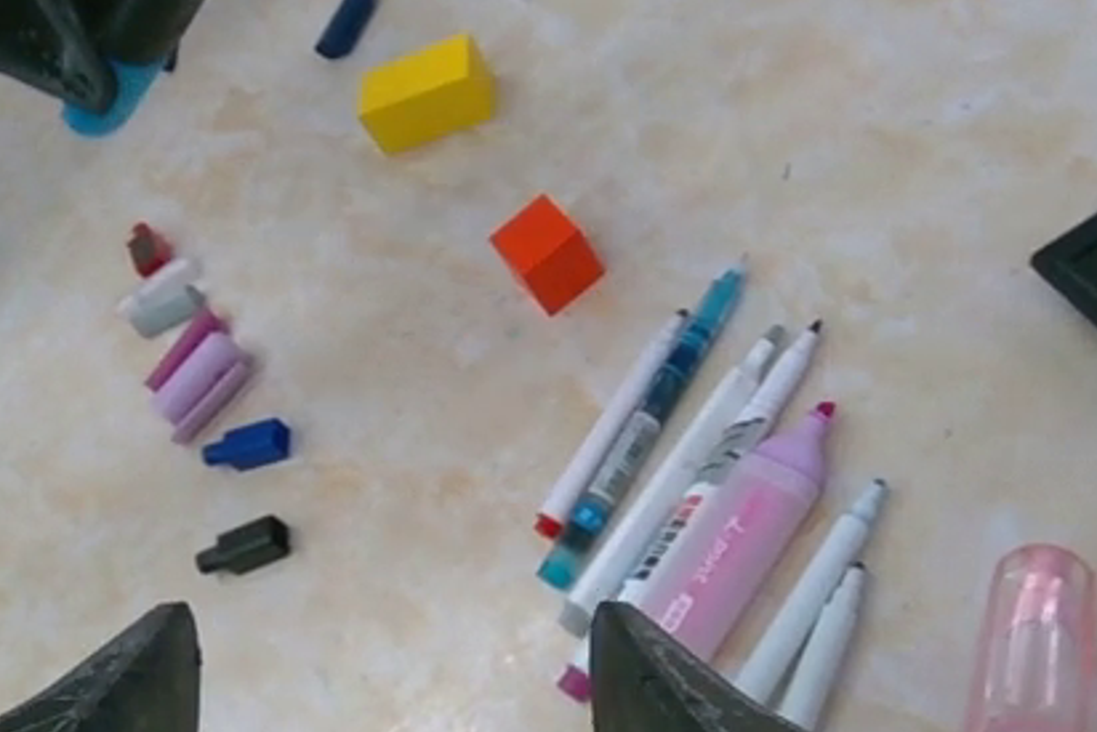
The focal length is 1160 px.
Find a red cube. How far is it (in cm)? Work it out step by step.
Pixel: (544, 251)
Edge pixels: (516, 216), (582, 293)
Size in the image = √((582 - 516)² + (293 - 216)²) = 101 px
True size ≈ 3.4 cm
Distance = focal length × true size / size in the image = 1160 × 3.4 / 101 = 39.0 cm
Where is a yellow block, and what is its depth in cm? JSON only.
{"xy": [422, 89], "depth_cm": 45.4}
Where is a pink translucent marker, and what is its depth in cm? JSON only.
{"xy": [1031, 685], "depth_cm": 25.6}
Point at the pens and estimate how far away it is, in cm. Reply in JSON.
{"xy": [704, 485], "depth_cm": 33.3}
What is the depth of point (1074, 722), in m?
0.25
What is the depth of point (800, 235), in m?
0.37
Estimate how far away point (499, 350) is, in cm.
40.5
